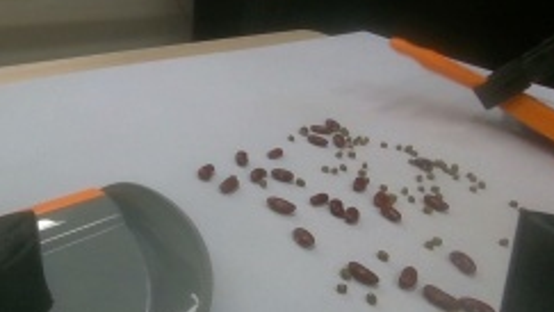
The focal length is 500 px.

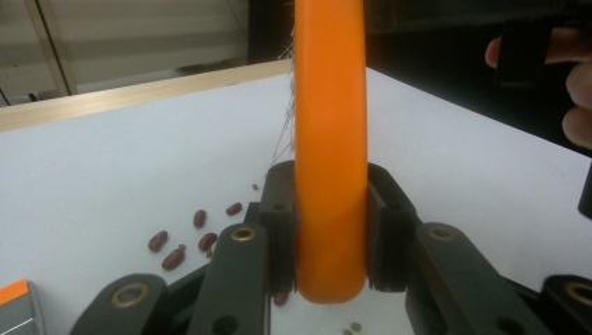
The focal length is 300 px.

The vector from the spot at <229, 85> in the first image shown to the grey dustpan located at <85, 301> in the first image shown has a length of 30.3 centimetres.
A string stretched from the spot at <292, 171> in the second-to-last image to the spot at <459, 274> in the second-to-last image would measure 12.2 centimetres.
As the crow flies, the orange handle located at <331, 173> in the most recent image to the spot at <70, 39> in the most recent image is 147.6 centimetres.
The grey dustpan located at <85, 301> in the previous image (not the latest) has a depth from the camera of 19.8 centimetres.
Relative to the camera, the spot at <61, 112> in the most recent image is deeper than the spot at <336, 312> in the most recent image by 16.6 centimetres.
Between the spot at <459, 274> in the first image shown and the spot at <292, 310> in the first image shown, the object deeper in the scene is the spot at <459, 274> in the first image shown.
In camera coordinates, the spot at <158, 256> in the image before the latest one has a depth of 22.9 centimetres.
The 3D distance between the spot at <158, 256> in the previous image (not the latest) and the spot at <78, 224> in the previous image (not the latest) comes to 4.6 centimetres.
